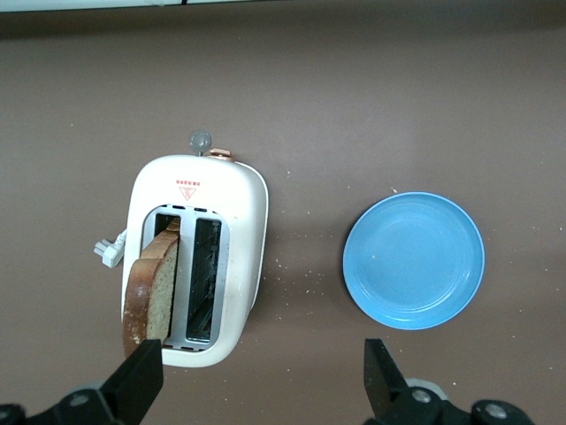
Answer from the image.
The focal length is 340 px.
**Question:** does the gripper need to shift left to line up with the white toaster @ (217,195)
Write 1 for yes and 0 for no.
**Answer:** 1

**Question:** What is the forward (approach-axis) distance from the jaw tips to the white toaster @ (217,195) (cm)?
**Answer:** 17.7cm.

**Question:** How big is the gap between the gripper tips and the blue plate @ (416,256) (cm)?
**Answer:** 38.6cm.

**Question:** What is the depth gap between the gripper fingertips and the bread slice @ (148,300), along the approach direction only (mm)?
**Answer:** 108mm.

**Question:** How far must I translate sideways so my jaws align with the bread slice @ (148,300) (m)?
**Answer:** 0.100m to the left.

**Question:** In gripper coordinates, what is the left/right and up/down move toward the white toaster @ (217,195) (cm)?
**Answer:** 5.7cm to the left; 6.8cm up.

